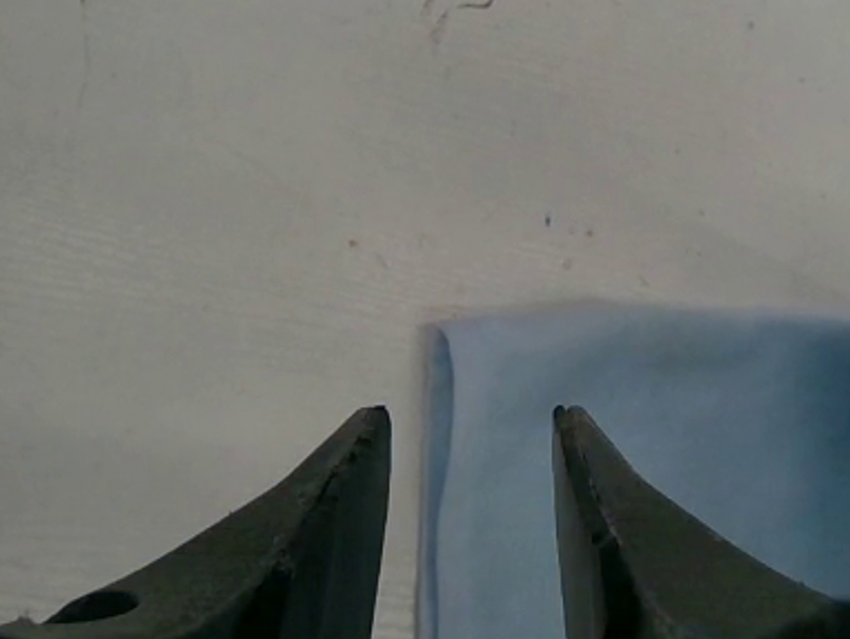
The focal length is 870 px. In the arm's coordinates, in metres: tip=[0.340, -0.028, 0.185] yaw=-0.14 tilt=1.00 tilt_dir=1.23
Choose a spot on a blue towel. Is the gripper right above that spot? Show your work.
Blue towel: pixel (762, 421)
Where the gripper would land: (345, 401)
Offset right in the picture ≈ 0.175 m
Offset up in the picture ≈ -0.009 m
Picture right, in the arm's axes = (cos(yaw), sin(yaw)) = (cos(-0.14), sin(-0.14)) = (0.990, -0.140)
Picture up, in the arm's axes = (-sin(yaw), cos(yaw)) = (0.140, 0.990)
Move = offset right * picture right + offset up * picture up = 0.175 * (0.990, -0.140) + (-0.009) * (0.140, 0.990) = (0.172, -0.033) m
Goal = tip + move = (0.340, -0.028) + (0.172, -0.033) = (0.512, -0.061) m
Length of the move = sqrt(0.172^2 + (-0.033)^2) = 0.175 m
Lined up (within 0.02 m)? 0.175 >= 0.02, so no
